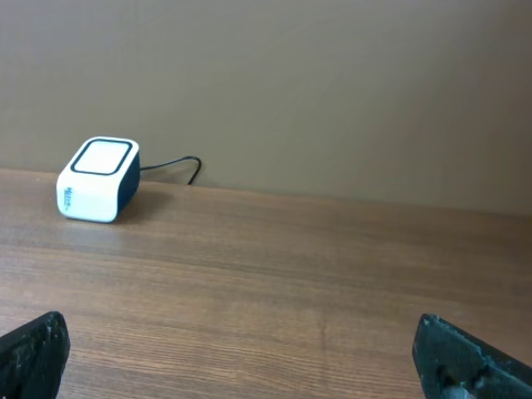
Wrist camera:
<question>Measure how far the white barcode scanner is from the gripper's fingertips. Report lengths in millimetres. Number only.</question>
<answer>450</answer>
